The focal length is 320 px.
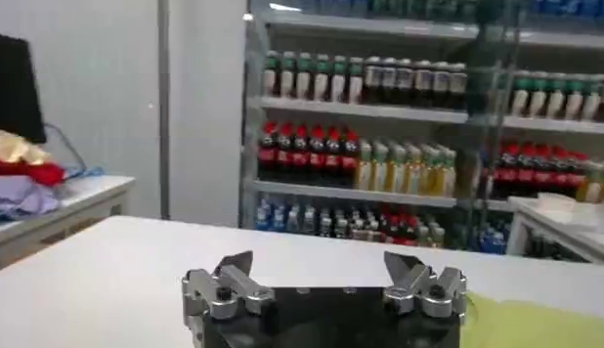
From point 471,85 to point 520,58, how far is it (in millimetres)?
332

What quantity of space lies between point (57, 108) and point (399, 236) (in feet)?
7.15

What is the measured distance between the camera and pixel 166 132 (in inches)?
79.04

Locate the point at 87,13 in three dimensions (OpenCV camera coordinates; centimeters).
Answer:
(-128.7, -96.3, 192.9)

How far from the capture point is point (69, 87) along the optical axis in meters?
2.00

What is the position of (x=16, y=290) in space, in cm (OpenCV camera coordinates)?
(-39.2, 16.0, 43.6)

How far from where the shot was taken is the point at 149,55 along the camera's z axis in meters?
1.95

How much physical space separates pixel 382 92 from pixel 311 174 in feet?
1.53

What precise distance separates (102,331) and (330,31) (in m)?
1.39

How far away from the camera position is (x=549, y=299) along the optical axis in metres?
0.52

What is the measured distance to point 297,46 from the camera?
5.429 ft

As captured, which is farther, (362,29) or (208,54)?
(208,54)

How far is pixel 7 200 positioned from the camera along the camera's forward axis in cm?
67.7

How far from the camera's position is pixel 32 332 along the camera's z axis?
1.189ft

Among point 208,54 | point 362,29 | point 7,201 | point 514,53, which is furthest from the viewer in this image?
point 208,54

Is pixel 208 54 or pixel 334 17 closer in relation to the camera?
pixel 334 17

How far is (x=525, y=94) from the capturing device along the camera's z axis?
4.407ft
